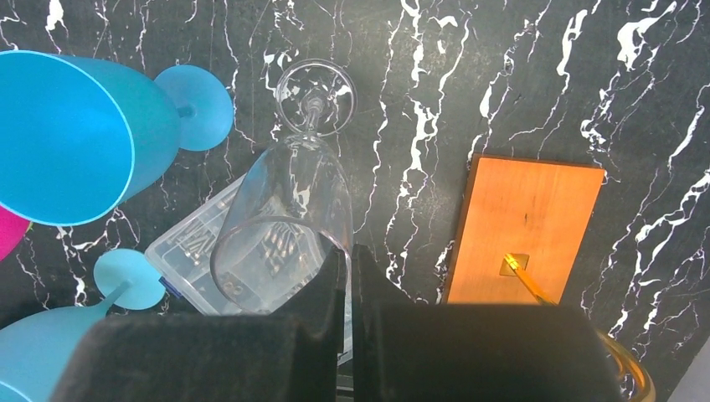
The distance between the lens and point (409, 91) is 0.321 m.
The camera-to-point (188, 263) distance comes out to 0.332 m.
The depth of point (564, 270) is 0.367 m.
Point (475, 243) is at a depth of 0.354 m.
